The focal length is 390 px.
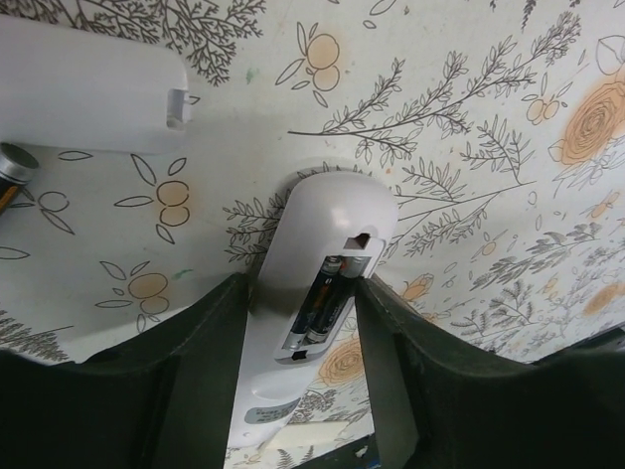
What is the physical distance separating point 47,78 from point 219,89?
4.0cm

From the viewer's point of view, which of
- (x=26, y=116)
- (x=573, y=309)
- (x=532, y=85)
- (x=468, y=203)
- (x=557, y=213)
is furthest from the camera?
(x=573, y=309)

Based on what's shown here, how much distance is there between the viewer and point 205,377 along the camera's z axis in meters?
0.087

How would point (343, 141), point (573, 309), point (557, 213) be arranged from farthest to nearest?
point (573, 309) → point (557, 213) → point (343, 141)

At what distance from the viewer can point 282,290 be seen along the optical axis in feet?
0.455

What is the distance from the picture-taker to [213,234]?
132mm

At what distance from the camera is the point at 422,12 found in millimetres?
119

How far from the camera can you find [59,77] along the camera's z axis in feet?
0.277

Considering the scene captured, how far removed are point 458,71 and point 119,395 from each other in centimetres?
14.0

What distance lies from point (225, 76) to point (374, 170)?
2.57 inches

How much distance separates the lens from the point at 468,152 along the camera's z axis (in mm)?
162

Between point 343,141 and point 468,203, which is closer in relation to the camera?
point 343,141

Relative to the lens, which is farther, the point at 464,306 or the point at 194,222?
the point at 464,306

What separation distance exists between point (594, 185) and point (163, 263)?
233mm

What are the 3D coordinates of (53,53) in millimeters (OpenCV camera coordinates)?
(-56, -39, 83)

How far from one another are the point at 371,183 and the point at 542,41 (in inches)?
3.39

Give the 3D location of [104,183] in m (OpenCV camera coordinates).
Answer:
(-0.058, -0.014, 0.107)

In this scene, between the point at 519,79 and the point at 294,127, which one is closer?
the point at 294,127

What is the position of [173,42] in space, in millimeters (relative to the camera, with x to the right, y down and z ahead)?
(-34, -48, 95)

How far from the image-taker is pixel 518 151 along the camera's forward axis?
0.176 metres

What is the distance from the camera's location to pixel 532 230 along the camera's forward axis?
22.2cm

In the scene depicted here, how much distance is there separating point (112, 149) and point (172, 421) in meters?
0.068

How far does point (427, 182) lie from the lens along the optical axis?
0.163 meters
